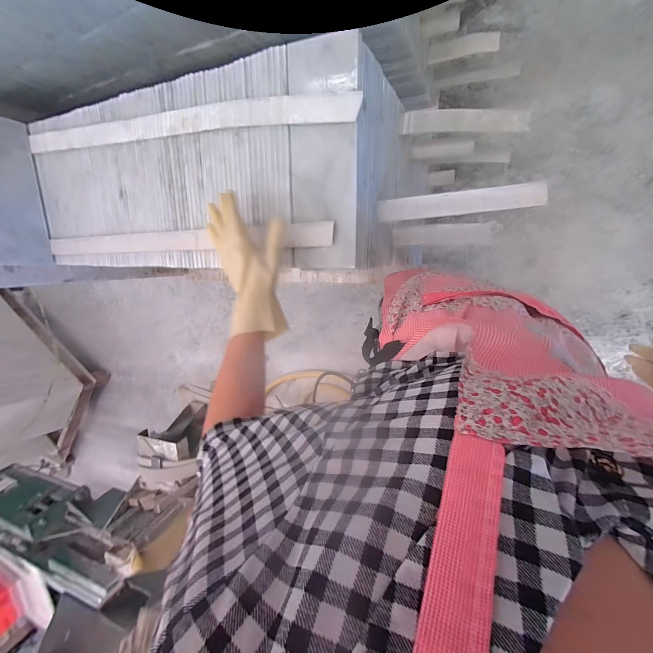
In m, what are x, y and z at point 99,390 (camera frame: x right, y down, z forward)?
(-1.640, 0.463, 2.050)

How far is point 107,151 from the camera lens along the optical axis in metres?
0.56

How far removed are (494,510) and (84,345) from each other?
2655 mm

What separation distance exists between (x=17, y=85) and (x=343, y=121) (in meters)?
0.86

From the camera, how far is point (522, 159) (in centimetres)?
92.3

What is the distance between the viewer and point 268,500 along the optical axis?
7.24 inches

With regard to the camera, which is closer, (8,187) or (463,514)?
(463,514)

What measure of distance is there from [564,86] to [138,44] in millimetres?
1130

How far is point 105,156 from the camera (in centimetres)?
56.8

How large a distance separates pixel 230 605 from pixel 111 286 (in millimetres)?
2209

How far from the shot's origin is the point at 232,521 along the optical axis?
18.0 cm

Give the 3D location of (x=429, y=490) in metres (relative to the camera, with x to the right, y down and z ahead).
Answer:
(0.050, 0.079, 0.137)

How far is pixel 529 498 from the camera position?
0.13 metres

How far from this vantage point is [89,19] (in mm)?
503

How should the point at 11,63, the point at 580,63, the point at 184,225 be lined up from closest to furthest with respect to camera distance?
the point at 184,225, the point at 11,63, the point at 580,63

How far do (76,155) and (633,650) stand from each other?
94.2 cm

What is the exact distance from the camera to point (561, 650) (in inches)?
4.07

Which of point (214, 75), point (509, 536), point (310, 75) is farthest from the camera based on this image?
point (214, 75)

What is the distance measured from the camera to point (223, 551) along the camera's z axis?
158 mm

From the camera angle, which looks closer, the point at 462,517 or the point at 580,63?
the point at 462,517

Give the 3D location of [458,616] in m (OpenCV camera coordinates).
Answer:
(0.050, 0.111, 0.108)

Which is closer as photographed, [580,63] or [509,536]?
[509,536]

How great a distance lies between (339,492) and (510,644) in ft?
0.28
